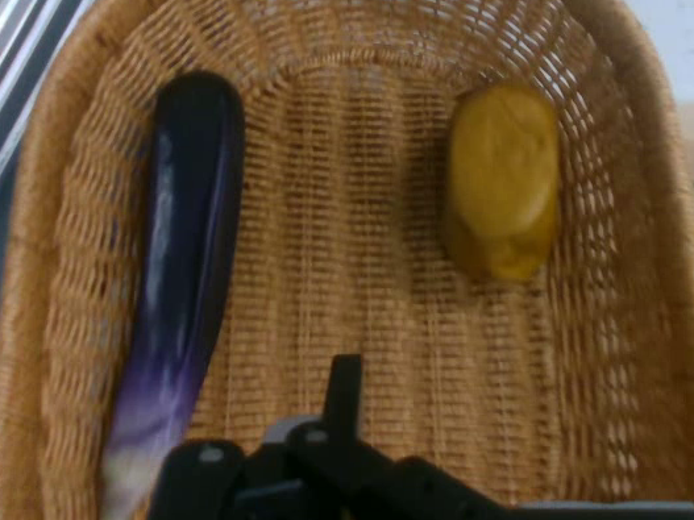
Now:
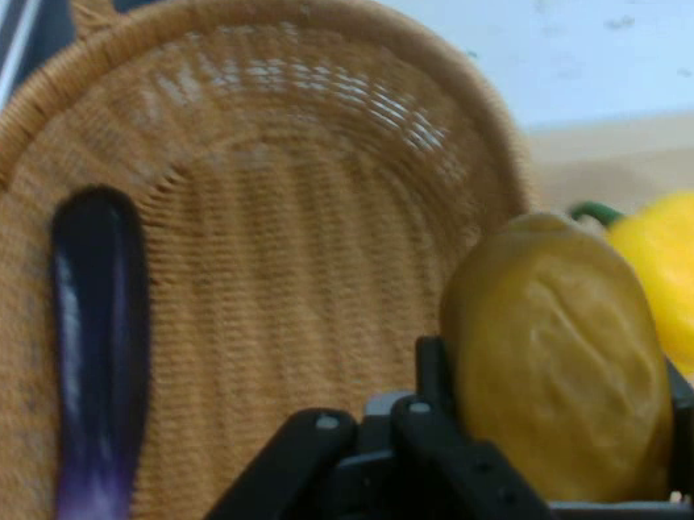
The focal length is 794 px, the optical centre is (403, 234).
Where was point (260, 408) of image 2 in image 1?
[336, 336]
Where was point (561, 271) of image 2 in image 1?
out of view
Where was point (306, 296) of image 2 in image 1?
[400, 228]
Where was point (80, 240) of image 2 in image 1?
[184, 123]
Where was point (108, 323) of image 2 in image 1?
[202, 213]
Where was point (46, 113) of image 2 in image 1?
out of view
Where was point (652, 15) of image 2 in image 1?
out of view
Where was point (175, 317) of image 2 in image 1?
[262, 226]
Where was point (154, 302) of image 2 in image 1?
[243, 206]
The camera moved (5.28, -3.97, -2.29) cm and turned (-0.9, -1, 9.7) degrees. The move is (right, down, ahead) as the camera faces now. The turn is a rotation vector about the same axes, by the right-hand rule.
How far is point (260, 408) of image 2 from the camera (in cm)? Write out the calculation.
In image 1: (336, 336)
Lens distortion: small
Corrected for the turn = (336, 336) rotated by (0.9, 1, -9.7) degrees = (367, 332)
Shift in x = 367 - 260 = 107 px
Pixels from centre = 367 - 403 = -36 px
Depth = (focal length * move right - pixels from centre * move ahead) / shift = (794 * 5.28 - (-36) * (-2.29)) / 107 = (4192.32 - 82.44) / 107 = 4109.88 / 107 = 38.4 cm
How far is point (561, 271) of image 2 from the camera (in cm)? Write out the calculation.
In image 1: out of view, so can't triangulate
Depth by eye ~ 15.0 cm
